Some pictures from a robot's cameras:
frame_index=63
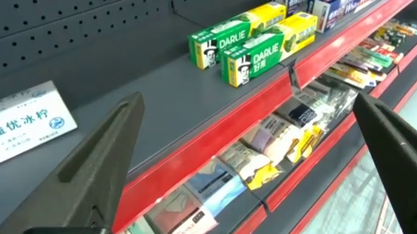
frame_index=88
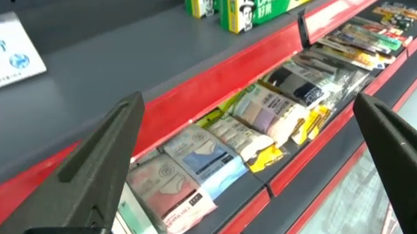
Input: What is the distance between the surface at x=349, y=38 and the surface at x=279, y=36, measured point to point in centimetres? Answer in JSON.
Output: {"value_cm": 95.9}
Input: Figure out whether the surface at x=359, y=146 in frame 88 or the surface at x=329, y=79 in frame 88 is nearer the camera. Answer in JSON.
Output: {"value": "surface at x=329, y=79 in frame 88"}
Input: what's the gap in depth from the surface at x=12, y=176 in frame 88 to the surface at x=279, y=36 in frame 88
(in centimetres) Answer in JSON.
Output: {"value_cm": 13.0}
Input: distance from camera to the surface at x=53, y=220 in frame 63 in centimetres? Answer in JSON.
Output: {"value_cm": 7.5}
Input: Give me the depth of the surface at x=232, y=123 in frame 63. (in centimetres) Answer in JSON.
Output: {"value_cm": 36.5}
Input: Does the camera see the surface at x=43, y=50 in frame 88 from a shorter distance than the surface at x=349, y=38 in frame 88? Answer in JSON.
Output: {"value": true}
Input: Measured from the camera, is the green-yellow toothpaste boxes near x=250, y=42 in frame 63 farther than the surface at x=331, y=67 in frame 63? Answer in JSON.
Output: {"value": false}
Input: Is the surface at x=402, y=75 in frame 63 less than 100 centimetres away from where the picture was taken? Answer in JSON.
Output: {"value": false}
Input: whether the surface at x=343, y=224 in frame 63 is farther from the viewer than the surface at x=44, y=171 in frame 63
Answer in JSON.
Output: {"value": true}
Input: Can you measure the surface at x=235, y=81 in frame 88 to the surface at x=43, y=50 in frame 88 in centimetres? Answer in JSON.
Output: {"value_cm": 23.4}
